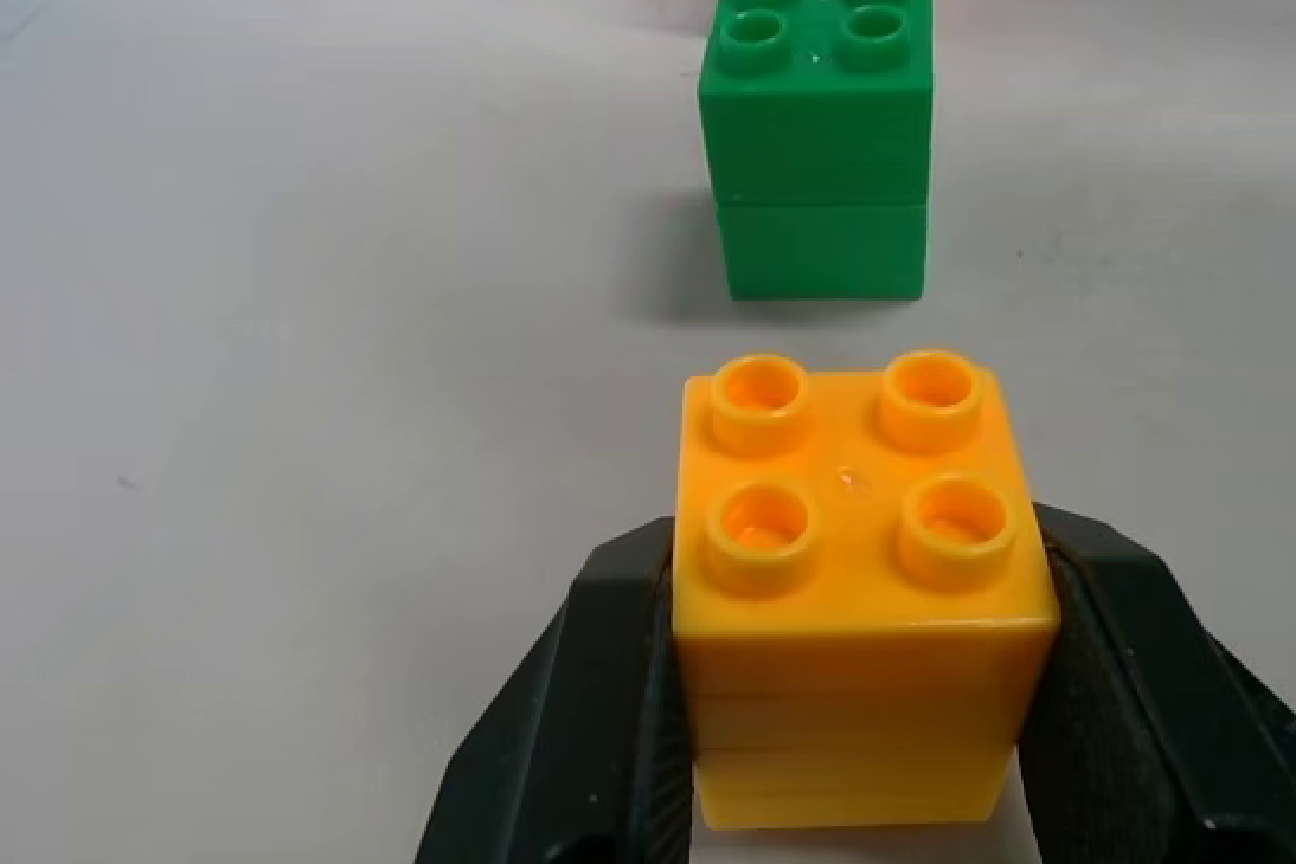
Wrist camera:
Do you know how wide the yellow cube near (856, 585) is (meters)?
0.03 meters.
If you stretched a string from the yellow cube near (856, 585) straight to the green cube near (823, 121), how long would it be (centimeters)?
7 centimeters.
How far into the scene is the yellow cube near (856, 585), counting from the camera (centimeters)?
8 centimeters.
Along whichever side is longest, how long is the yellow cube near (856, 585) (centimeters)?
5 centimeters.
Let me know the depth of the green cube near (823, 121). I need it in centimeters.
12 centimeters.
